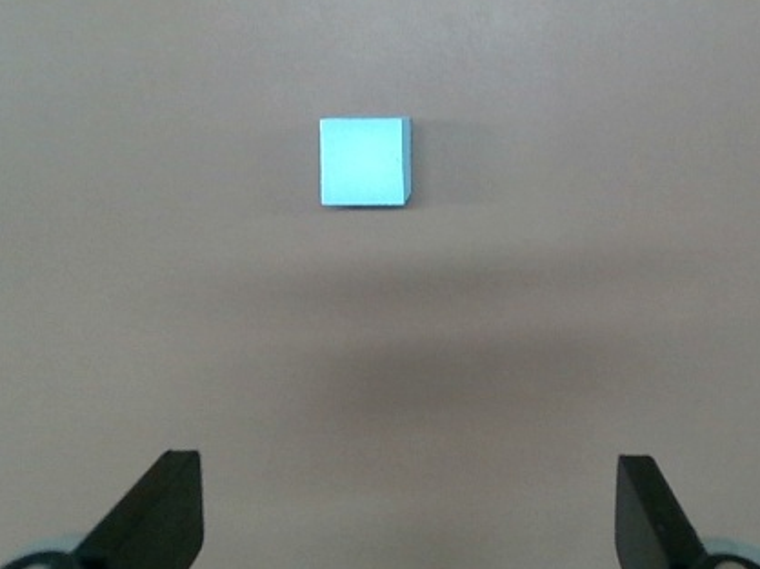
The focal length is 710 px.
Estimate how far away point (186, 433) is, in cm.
58.1
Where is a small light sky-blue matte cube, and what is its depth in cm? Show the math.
Position in the image: (364, 149)
Opposite edges: (320, 161), (409, 161)
Size in the image = 409 - 320 = 89 px
Real size ~ 6.2 cm
Distance from the camera = focal length * real size / size in the image = 710 * 6.2 / 89 = 49.5 cm
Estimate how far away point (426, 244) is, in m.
0.555
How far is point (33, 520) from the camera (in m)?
0.594
